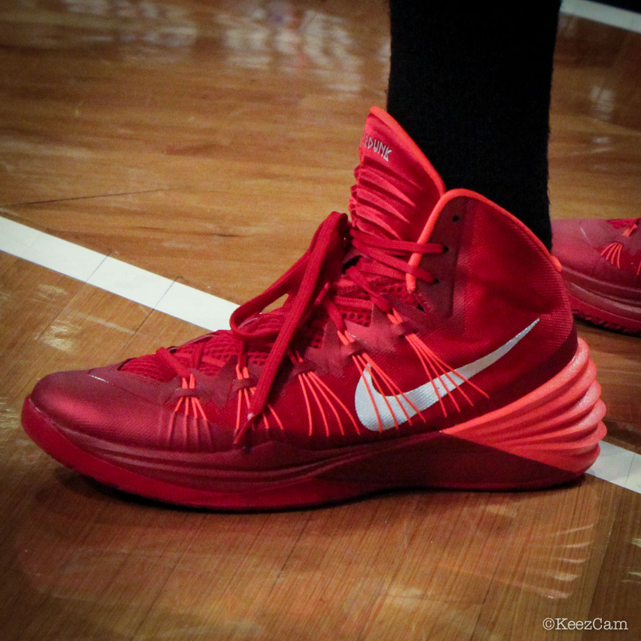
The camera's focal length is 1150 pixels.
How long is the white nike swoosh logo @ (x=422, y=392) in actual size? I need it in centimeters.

11.6 cm

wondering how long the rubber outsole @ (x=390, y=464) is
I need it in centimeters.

32.7 cm

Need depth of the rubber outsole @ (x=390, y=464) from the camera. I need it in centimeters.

66.6 cm

